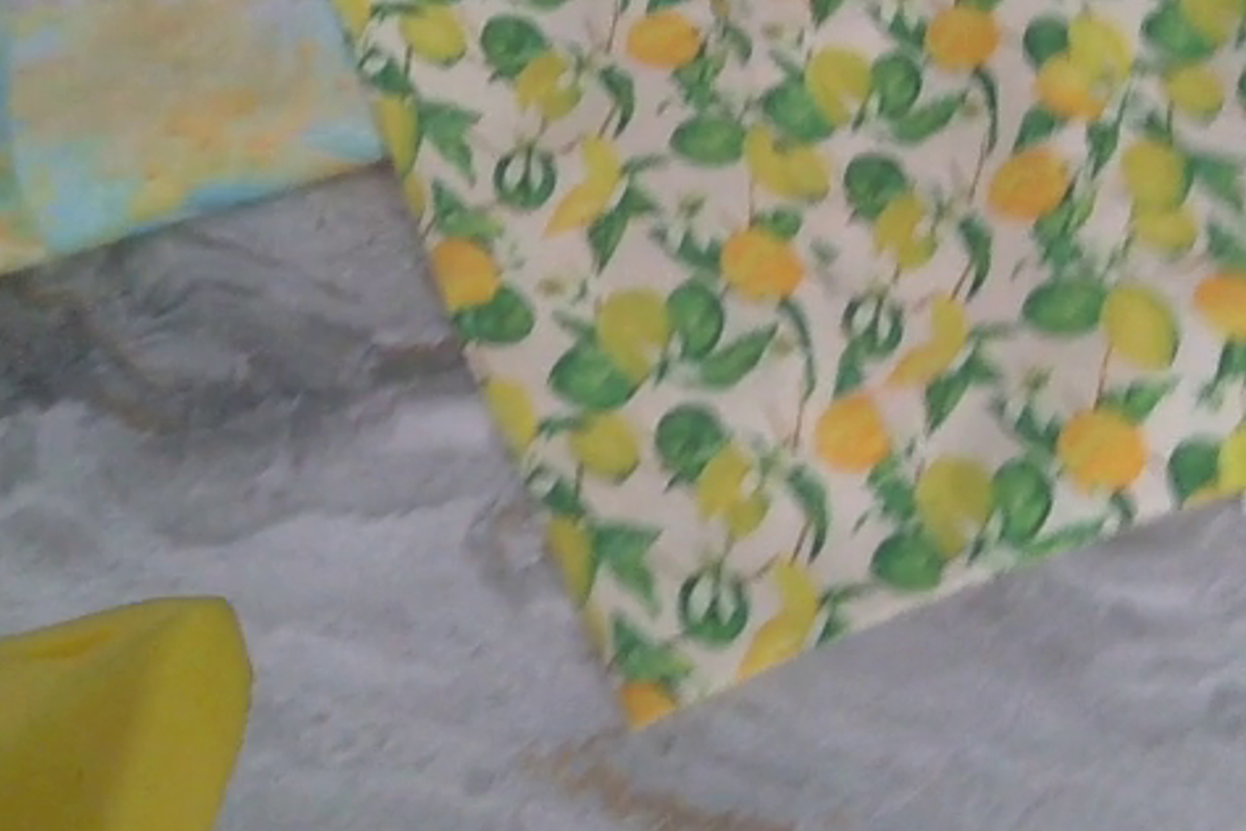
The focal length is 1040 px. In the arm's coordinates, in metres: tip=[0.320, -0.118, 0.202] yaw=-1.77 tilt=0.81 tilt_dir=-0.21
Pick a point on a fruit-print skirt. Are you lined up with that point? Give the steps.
Fruit-print skirt: at (945, 111)
Spot straight below the gripper: (752, 658)
Gap right in the image ≈ 0.060 m
Gap up in the image ≈ 0.159 m
Image right, in the arm's axes = (cos(yaw), sin(yaw)) = (cos(-1.77), sin(-1.77)) = (-0.198, -0.980)
Image up, in the arm's axes = (-sin(yaw), cos(yaw)) = (0.980, -0.198)
Move = gap right × image right + gap up × image up = 0.060 × (-0.198, -0.980) + 0.159 × (0.980, -0.198) = (0.144, -0.090) m
Target = tip + move = (0.320, -0.118) + (0.144, -0.090) = (0.464, -0.208) m
Length of the move = √(0.144² + (-0.090)²) = 0.170 m
Lined up (within 0.02 m)? 0.170 ≥ 0.02, so no
